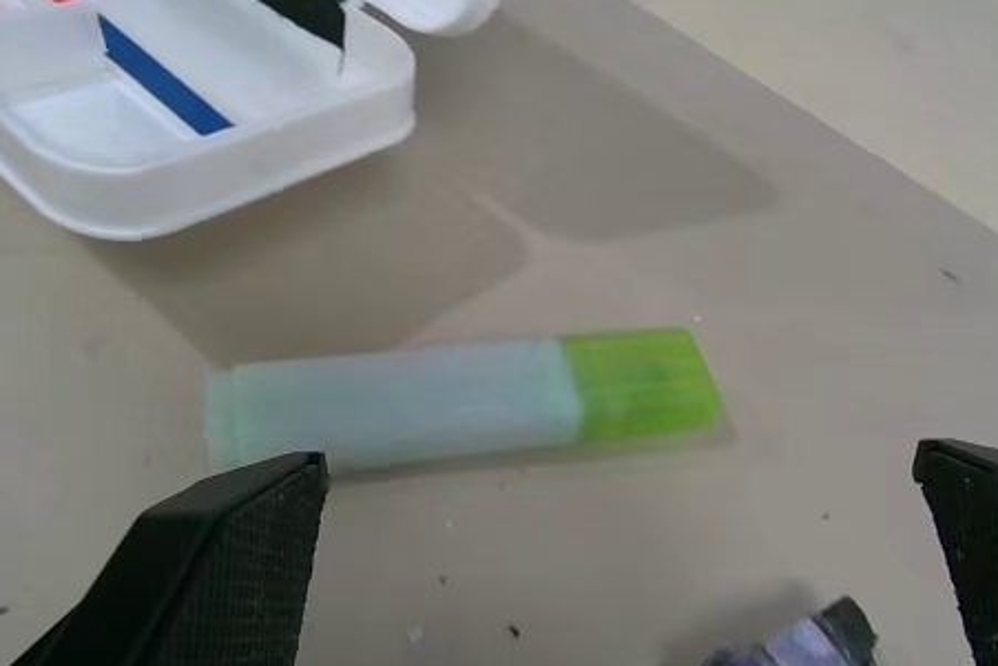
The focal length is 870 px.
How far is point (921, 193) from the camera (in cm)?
30.0
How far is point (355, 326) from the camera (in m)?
0.207
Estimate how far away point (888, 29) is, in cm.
39.2
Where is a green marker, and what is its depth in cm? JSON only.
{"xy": [459, 406], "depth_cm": 18.0}
